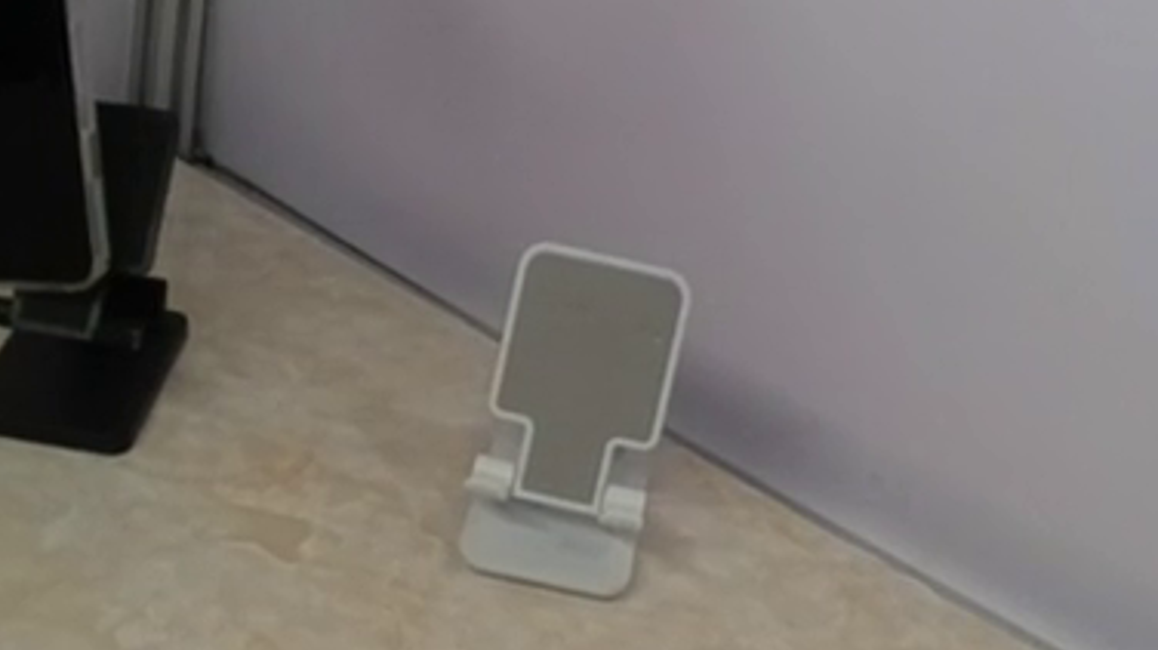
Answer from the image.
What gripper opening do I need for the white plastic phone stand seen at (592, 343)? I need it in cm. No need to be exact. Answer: About 6 cm, judging by the image.
